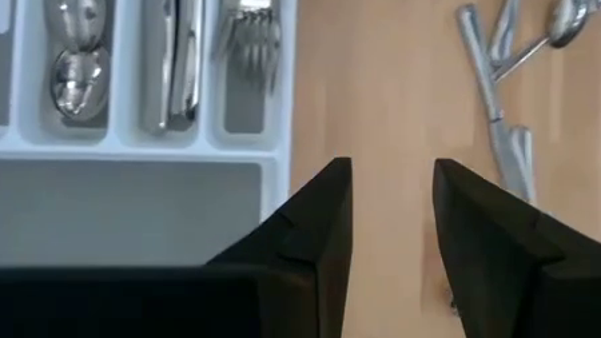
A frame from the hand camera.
Question: In this image, which is closer: the knife at pixel (x=505, y=28) or the spoon at pixel (x=80, y=68)?
Answer: spoon

Question: The spoon at pixel (x=80, y=68): how wide in centimeters? No need to be exact. Just the number.
Answer: 4

